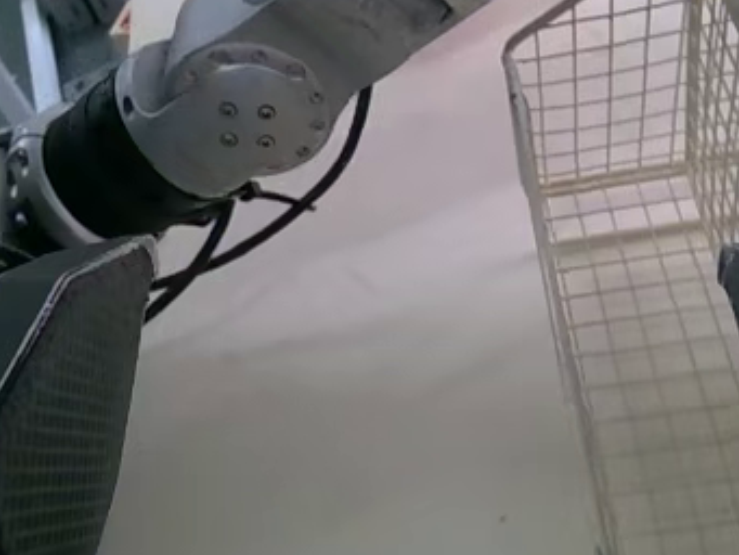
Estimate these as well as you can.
Q1. If you measured straight from the point at [581, 215] to the point at [105, 137] with a ruler, what would you get?
A1. My estimate is 211 mm.

Q2. I want to know how far the point at [581, 215] is from the camera.
A2. Roughly 383 mm from the viewpoint.

Q3. distance from camera to the point at [105, 137]?
A3. I'd estimate 281 mm.

